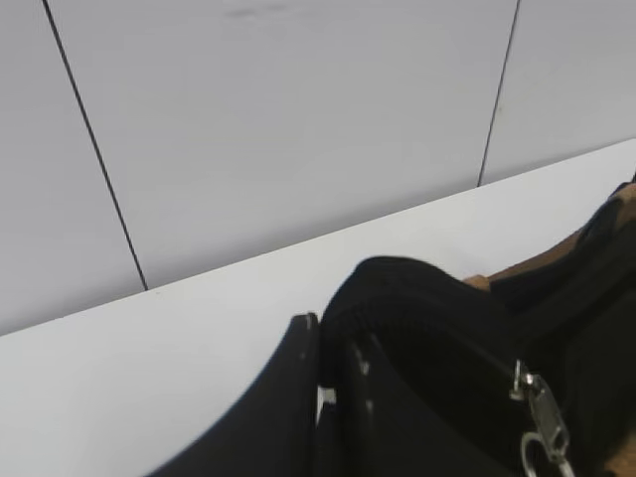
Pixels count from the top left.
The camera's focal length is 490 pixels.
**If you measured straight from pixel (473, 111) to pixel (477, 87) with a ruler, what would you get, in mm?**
About 26 millimetres, straight-line.

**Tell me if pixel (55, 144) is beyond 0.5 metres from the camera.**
No

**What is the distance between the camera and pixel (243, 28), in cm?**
Depth: 37 centimetres.

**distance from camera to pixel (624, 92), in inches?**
Looks like 23 inches.

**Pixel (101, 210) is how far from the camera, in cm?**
Somewhere near 41 centimetres.

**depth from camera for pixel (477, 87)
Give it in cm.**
49 centimetres from the camera.

